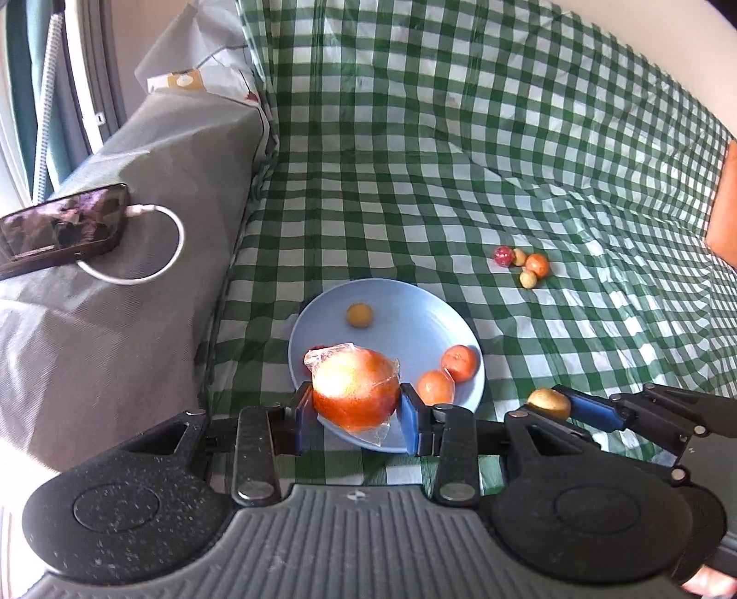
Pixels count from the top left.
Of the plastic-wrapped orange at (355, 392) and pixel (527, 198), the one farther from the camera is pixel (527, 198).
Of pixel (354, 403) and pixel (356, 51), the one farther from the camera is pixel (356, 51).
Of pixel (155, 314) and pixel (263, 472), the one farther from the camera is pixel (155, 314).
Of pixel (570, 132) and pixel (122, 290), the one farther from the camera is pixel (570, 132).
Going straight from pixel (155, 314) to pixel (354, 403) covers 17 cm.
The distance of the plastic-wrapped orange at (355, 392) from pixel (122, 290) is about 18 cm.
